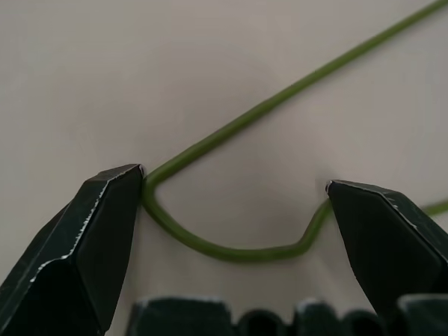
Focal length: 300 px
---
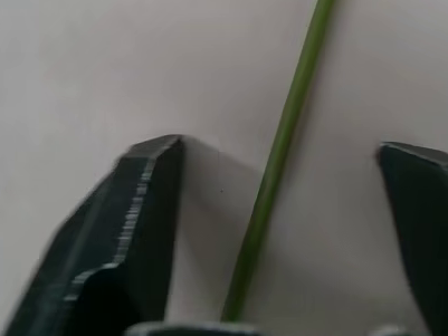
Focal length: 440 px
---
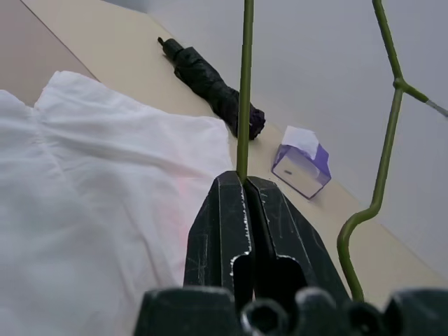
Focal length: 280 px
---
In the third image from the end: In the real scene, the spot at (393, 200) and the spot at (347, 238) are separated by twenty-one millimetres, point to point.
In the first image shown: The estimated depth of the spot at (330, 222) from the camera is one hundred four millimetres.
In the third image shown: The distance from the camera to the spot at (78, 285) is one hundred eighty-six millimetres.
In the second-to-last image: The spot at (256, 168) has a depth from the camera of one hundred four millimetres.
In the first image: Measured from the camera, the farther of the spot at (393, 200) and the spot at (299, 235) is the spot at (299, 235).
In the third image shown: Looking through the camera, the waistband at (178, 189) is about three hundred thirteen millimetres away.
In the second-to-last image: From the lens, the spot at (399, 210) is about eighty-nine millimetres away.
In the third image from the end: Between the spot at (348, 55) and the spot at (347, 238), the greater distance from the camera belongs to the spot at (348, 55).
